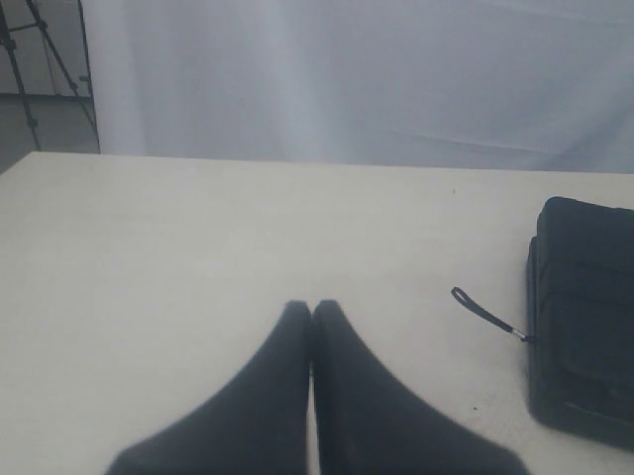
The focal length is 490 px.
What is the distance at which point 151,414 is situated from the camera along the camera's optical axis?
328 millimetres

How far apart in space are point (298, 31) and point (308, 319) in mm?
820

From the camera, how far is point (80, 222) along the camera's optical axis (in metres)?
0.535

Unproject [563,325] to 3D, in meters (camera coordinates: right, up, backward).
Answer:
(0.168, -0.074, -0.334)

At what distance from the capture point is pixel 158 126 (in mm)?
889

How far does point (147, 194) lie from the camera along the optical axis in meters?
0.592

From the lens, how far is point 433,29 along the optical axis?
0.894m

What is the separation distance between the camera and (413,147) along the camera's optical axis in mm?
991

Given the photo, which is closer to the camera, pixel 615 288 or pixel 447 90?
pixel 615 288

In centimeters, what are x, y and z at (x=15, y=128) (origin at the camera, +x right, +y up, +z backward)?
(-146.4, 42.8, -240.7)

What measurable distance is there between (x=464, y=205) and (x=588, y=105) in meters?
0.548

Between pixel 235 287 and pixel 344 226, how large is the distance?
0.502 ft

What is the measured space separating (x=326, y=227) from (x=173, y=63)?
48.8 centimetres

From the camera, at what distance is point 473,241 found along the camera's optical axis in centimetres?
52.2

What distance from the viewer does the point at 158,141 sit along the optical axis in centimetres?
89.8

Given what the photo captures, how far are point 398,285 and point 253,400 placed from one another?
391 millimetres

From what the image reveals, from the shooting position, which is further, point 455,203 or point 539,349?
point 455,203

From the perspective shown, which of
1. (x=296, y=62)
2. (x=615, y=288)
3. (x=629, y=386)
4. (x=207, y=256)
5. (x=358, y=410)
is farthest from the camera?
(x=296, y=62)

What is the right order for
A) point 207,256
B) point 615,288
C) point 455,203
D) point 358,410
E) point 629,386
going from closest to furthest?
point 358,410, point 629,386, point 615,288, point 207,256, point 455,203

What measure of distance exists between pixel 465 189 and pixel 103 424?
0.484m

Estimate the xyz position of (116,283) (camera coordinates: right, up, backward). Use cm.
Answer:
(-18.0, -6.2, -44.5)

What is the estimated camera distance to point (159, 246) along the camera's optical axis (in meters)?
0.498
